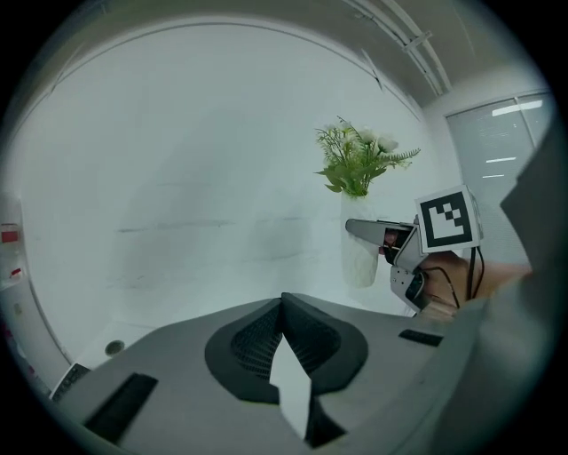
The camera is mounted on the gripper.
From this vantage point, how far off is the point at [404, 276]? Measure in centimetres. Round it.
15
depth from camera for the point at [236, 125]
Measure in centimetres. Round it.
35
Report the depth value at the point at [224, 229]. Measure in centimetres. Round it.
35
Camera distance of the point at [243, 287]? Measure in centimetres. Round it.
37
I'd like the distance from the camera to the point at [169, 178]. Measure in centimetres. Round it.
29
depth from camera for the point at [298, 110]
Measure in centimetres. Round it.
41
